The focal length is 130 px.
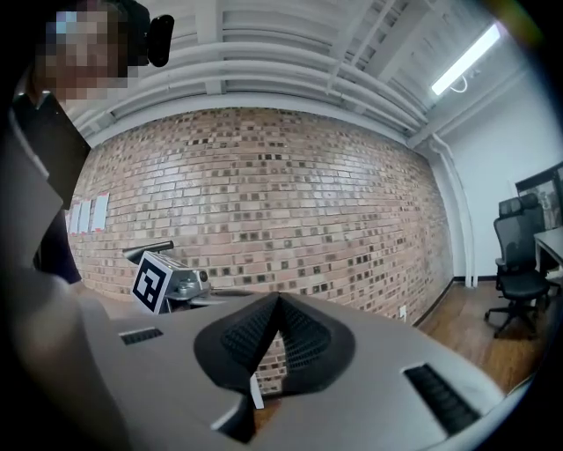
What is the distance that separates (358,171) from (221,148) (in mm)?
1101

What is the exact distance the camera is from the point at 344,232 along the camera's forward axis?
849mm

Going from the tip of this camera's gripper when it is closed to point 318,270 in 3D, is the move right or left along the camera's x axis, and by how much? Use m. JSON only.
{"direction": "right", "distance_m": 0.231}

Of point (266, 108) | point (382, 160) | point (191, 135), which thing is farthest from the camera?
point (382, 160)

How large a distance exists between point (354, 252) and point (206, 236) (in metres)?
0.947

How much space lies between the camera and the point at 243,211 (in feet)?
2.473

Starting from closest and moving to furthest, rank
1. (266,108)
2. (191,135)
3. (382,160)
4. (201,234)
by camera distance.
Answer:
(201,234) → (191,135) → (266,108) → (382,160)

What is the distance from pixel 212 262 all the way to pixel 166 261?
0.597 metres

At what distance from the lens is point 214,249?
683 millimetres

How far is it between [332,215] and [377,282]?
62.3 centimetres

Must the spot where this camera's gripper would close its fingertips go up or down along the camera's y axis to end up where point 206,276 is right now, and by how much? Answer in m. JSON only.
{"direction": "down", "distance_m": 0.026}

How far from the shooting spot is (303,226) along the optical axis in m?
0.804

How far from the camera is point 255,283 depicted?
0.689 metres

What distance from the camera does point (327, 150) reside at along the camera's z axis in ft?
3.212

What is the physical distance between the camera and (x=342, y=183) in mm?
932

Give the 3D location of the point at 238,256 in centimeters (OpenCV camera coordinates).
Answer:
(-23.2, 17.5, 70.2)

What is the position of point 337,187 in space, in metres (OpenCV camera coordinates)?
(0.415, -0.278, 0.915)

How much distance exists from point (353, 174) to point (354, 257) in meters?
0.660

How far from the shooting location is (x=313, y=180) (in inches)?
34.88

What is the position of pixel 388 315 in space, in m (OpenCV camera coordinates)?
(0.879, 0.744, 0.782)

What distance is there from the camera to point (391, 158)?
1.191 metres

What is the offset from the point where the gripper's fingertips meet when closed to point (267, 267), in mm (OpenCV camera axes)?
(-66, 184, 612)

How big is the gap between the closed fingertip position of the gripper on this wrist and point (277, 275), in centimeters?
65.4

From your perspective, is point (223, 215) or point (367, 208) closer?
point (223, 215)

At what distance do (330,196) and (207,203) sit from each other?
0.801 meters

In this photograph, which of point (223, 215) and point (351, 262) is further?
point (351, 262)
